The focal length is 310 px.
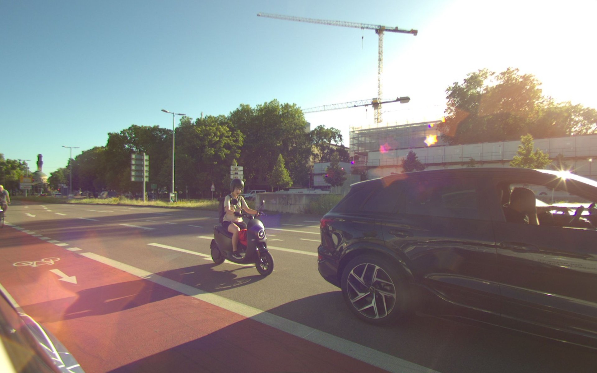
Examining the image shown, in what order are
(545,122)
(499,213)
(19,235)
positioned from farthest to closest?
(545,122), (19,235), (499,213)

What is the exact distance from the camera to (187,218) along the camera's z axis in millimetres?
16559

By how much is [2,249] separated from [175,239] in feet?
14.0

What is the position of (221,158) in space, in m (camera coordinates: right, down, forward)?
(-14.54, -5.33, 62.21)

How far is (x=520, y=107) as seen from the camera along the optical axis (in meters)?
46.1

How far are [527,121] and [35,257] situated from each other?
209 feet

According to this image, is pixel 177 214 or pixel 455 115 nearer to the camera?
pixel 177 214

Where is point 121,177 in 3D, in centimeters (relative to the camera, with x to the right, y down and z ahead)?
(-4442, -194, 7999)

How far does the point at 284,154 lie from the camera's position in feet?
256

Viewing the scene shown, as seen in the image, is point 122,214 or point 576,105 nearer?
point 122,214

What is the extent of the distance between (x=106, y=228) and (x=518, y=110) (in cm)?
5499

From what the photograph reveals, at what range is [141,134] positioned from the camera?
74469mm

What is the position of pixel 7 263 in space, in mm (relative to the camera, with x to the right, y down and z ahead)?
(-6067, 1604, 6574)

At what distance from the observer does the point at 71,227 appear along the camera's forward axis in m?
13.3

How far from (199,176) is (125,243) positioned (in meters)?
53.5

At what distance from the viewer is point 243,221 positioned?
5.88 metres

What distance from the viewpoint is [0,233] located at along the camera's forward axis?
11.3 meters

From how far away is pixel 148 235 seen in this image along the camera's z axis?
10.6 meters

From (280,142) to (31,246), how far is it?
7239 centimetres

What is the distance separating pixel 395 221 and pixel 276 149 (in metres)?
75.4

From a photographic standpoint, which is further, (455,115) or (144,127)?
(144,127)

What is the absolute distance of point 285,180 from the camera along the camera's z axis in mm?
41836

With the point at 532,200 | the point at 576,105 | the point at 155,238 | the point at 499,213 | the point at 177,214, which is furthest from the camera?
the point at 576,105
